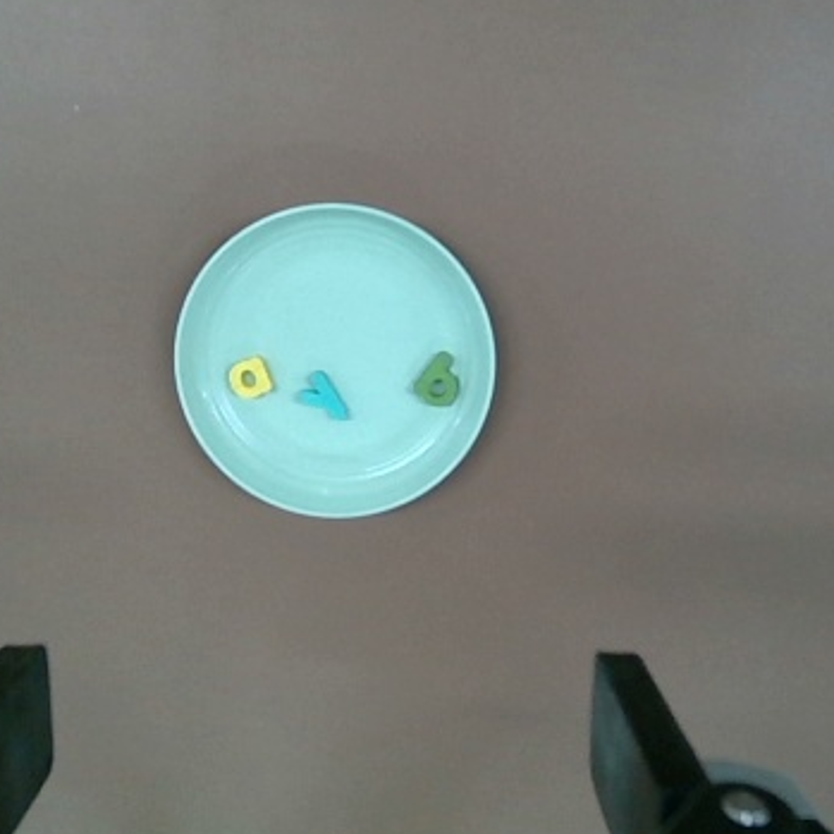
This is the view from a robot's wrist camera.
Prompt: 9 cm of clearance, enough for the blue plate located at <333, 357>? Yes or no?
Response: no

